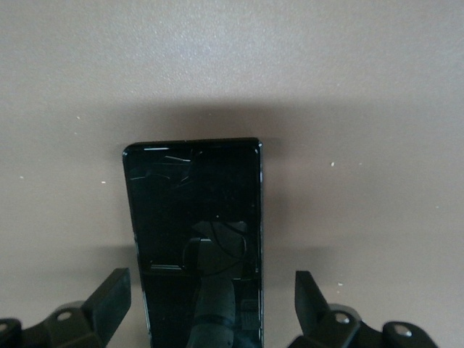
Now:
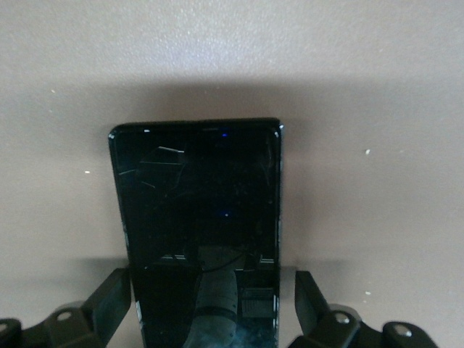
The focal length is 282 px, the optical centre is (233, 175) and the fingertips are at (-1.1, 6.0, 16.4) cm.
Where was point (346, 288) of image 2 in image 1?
[325, 271]
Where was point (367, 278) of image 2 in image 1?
[343, 262]
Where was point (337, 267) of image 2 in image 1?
[316, 253]
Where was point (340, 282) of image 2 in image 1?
[319, 266]
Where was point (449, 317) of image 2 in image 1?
[427, 297]
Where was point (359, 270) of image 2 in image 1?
[336, 256]
